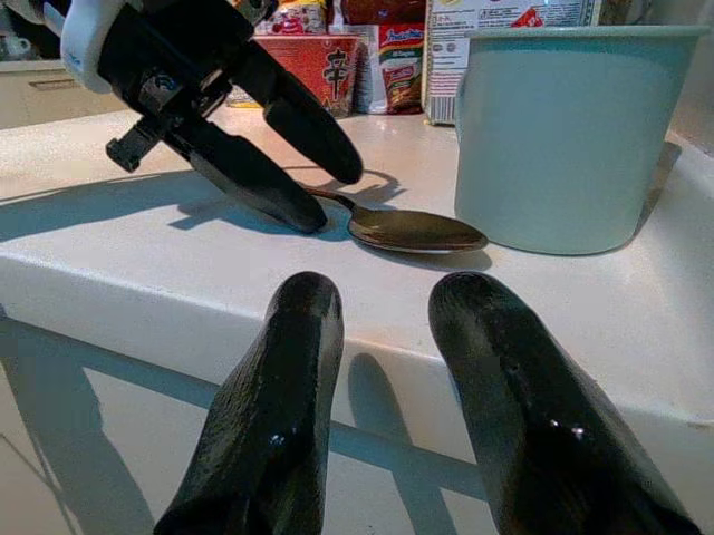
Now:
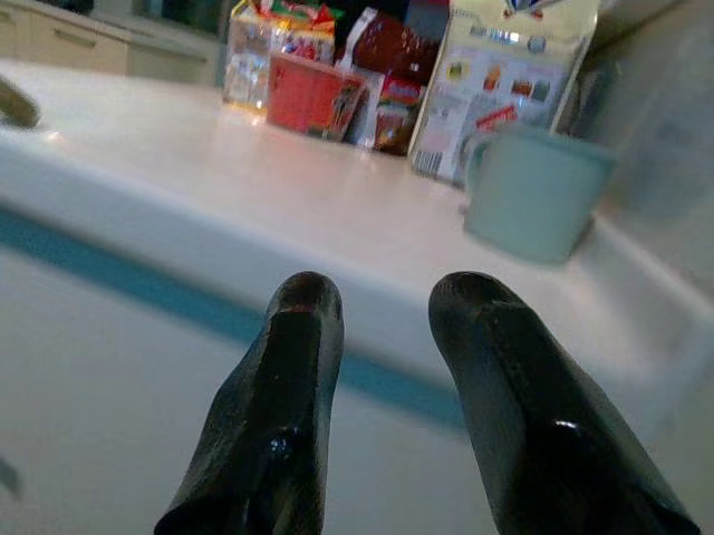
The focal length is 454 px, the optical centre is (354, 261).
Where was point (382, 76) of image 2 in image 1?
[375, 26]
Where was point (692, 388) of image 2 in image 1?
out of view
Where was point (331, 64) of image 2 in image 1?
[323, 31]
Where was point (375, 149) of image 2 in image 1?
[391, 112]
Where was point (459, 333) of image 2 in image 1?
on the gripper
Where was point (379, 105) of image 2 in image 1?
[382, 60]
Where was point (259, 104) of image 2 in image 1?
hidden
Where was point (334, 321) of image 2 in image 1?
on the gripper
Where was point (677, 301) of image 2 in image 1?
out of view
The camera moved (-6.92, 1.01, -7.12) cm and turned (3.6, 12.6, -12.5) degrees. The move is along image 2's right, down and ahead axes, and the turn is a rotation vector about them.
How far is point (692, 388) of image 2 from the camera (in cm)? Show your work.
Same point in image 1: out of view, so can't triangulate
Depth ≈ 17.8 cm
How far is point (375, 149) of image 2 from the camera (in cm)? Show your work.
Same point in image 1: (391, 112)
Lens distortion: small
With the camera's turn undone = (391, 112) rotated by (-3.6, -12.6, 12.5) degrees = (320, 144)
Parallax in x = 320 - 375 = -55 px
Pixels from centre = 320 - 354 = -34 px
Depth = (focal length * move right - pixels from centre * move ahead) / parallax = (454 * (-6.92) - (-34) * (-7.12)) / (-55) = (-3141.68 - 242.08) / (-55) = -3383.76 / (-55) = 61.5 cm
